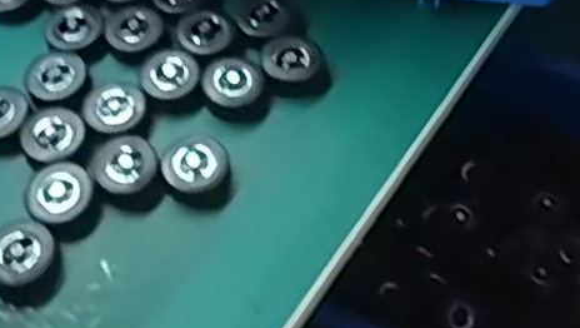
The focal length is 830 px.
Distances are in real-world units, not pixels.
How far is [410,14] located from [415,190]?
232mm

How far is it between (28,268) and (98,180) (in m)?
0.06

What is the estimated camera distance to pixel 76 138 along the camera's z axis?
462 millimetres

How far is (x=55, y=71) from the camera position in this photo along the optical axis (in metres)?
0.49

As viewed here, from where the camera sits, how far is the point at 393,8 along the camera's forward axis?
523 millimetres

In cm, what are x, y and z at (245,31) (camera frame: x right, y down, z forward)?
(-2.8, -8.2, 50.9)

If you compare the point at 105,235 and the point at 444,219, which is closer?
the point at 105,235

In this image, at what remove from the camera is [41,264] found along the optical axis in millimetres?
425

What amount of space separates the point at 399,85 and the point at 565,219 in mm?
264

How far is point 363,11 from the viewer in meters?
0.52

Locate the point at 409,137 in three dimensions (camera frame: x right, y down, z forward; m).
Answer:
(0.075, -0.017, 0.525)

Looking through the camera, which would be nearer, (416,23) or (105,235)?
(105,235)

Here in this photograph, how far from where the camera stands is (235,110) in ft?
1.58

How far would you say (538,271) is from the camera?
2.246 feet

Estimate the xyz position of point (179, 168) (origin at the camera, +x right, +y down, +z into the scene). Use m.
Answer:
(-0.061, 0.002, 0.451)

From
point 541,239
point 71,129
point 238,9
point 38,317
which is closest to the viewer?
point 38,317

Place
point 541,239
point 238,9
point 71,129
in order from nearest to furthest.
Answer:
point 71,129 → point 238,9 → point 541,239

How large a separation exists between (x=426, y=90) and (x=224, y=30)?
136 mm

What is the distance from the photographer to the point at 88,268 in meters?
0.44

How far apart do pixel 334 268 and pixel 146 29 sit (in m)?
0.19

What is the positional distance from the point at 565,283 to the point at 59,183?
16.88 inches

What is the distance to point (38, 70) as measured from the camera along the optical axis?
19.05 inches

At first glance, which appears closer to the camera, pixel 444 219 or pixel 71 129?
pixel 71 129
